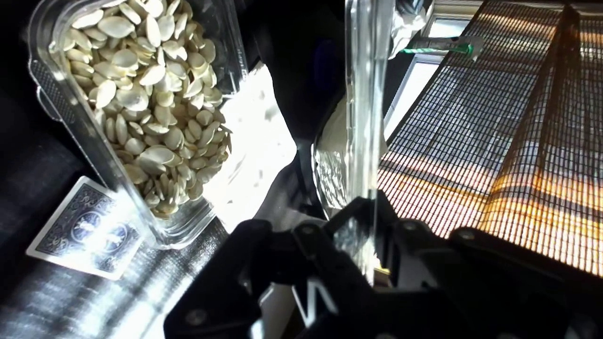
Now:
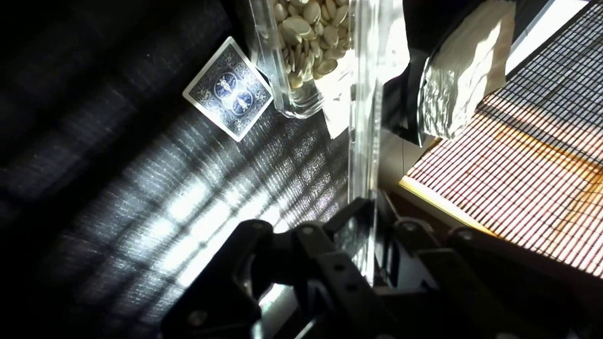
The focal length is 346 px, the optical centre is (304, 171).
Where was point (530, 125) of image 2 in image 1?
[423, 171]
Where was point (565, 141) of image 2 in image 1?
[454, 180]
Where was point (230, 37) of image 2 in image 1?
[83, 177]
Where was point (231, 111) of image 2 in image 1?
[100, 251]
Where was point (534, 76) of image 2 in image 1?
[415, 129]
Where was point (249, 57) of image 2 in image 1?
[114, 189]
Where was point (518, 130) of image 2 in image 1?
[414, 177]
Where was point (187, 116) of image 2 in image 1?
[36, 274]
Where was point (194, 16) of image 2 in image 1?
[30, 166]
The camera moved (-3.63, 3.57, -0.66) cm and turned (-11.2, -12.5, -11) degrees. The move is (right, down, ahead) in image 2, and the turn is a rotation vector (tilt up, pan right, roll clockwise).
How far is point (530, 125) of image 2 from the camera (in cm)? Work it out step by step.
Match in image 1: (423, 171)
Lens distortion: small
Corrected for the turn = (423, 171) rotated by (11.2, 12.5, 11) degrees = (522, 133)
Disparity in x = 522 - 530 = -8 px, too small to triangulate
Estimated depth: about 155.8 cm
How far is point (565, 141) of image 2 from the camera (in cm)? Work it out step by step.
Match in image 1: (454, 180)
Lens distortion: small
Corrected for the turn = (454, 180) rotated by (11.2, 12.5, 11) degrees = (557, 149)
Disparity in x = 557 - 565 = -8 px, too small to triangulate
Estimated depth: about 148.9 cm
